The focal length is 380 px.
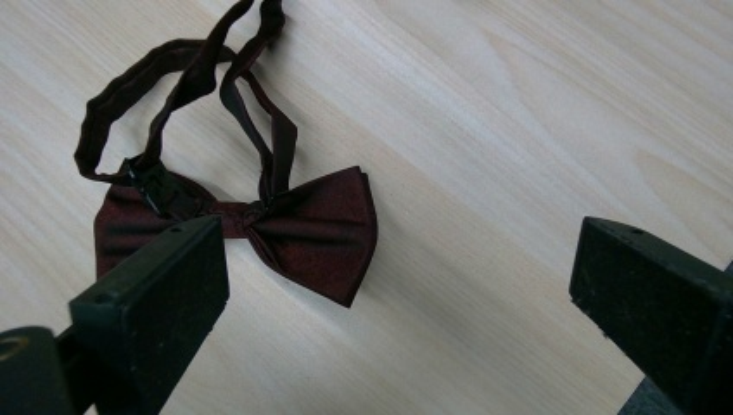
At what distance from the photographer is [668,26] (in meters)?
0.168

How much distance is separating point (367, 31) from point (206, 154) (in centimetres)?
9.4

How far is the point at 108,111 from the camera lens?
0.164 metres

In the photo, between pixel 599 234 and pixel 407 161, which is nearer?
pixel 599 234

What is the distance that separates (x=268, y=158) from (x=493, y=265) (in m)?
0.109

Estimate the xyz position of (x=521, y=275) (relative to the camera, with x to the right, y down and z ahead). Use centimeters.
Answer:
(6.8, 3.0, 16.4)

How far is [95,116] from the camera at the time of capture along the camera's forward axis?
0.162 m

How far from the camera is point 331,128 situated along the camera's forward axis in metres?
0.171

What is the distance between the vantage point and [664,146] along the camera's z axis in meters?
0.165

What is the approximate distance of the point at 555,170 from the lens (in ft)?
0.544

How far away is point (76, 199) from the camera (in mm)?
175

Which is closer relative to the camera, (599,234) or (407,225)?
(599,234)

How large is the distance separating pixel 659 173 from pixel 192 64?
209 mm

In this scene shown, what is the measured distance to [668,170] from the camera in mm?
164

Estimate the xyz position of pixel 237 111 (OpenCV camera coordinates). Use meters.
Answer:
(-0.055, -0.041, 0.161)

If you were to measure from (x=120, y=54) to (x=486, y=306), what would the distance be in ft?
0.681
